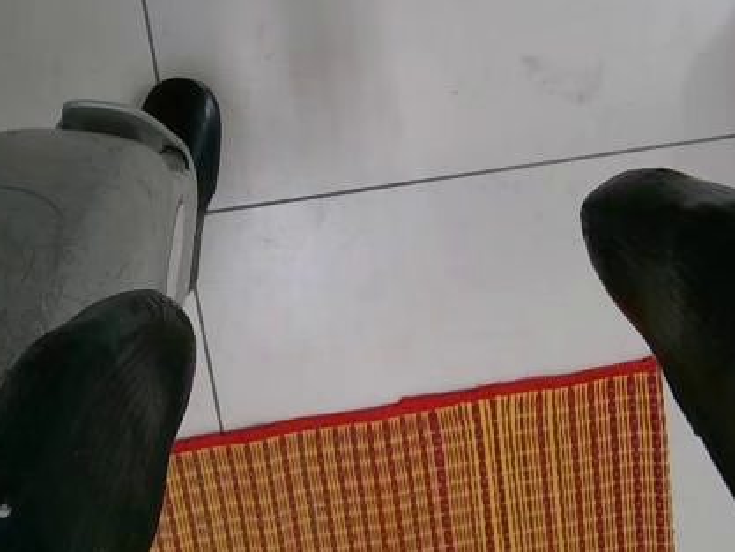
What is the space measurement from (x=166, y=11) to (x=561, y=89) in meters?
0.349

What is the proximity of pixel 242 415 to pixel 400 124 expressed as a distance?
30.7cm

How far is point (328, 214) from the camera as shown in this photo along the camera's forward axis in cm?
64.7

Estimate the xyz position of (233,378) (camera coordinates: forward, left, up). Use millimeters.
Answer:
(670, 126, -95)

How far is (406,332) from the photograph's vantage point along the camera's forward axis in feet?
2.250

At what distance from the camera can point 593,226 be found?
0.346 feet

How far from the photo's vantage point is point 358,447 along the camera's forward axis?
2.350 feet

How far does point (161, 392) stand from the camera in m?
0.086

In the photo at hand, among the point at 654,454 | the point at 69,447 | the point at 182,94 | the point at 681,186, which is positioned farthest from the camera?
the point at 654,454

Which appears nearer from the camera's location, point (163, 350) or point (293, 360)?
point (163, 350)

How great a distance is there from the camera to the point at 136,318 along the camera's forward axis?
0.280 ft

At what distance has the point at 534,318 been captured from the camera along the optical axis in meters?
0.702

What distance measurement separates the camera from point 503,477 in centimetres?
74.7

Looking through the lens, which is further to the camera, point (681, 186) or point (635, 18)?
point (635, 18)

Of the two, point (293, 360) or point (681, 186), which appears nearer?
point (681, 186)

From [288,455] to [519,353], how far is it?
0.244 meters

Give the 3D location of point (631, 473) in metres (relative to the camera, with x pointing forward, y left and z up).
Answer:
(0.769, -0.269, -0.200)

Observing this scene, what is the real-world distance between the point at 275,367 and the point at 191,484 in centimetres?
14.4

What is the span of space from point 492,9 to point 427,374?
0.340 m

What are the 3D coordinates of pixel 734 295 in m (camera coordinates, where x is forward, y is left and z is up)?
(0.075, -0.037, -0.002)

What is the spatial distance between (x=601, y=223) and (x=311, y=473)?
0.648 meters

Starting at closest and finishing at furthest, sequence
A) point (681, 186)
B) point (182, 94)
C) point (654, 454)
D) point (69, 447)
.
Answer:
1. point (69, 447)
2. point (681, 186)
3. point (182, 94)
4. point (654, 454)

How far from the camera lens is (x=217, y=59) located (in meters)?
0.569
